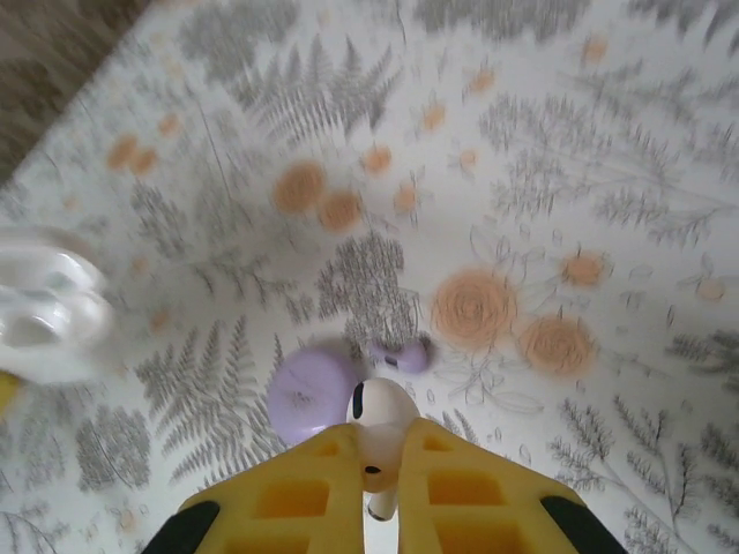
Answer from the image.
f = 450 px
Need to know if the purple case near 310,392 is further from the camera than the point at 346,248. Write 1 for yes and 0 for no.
0
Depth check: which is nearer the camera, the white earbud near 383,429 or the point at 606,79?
The white earbud near 383,429
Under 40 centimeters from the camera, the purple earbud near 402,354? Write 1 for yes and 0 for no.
1
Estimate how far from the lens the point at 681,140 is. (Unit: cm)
21.1 centimeters
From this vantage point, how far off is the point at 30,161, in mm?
476 millimeters
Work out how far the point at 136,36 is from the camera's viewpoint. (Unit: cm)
48.6 centimeters
